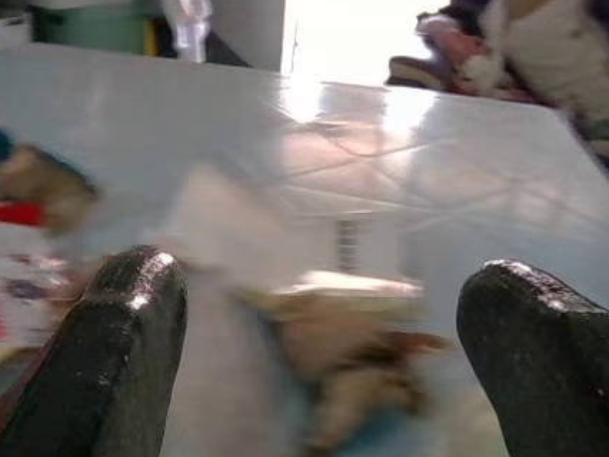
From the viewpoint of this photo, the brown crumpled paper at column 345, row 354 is 0.255 metres away.
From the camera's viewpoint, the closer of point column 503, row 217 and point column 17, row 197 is point column 17, row 197.
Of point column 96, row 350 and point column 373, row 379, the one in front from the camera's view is point column 96, row 350.
